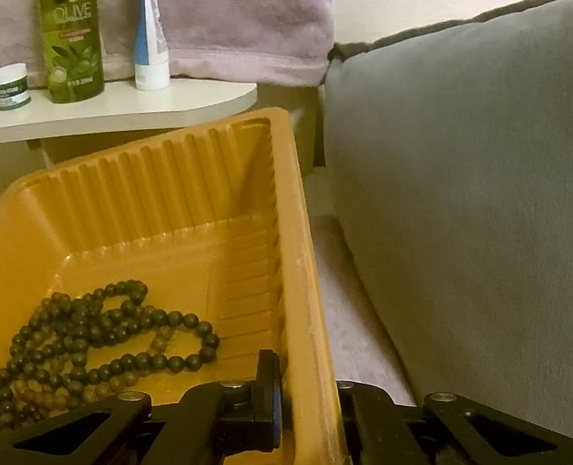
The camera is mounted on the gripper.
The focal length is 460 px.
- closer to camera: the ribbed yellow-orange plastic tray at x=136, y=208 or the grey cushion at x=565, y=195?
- The grey cushion sits closer.
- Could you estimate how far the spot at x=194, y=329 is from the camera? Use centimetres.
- Its depth is about 22.7 cm.
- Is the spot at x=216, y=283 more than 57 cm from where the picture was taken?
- No.
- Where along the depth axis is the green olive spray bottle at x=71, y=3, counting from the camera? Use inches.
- The depth is 11.1 in.
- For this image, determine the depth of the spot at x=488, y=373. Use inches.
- It's roughly 7.2 in from the lens.
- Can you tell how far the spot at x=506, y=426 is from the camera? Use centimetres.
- Around 7.0 cm.
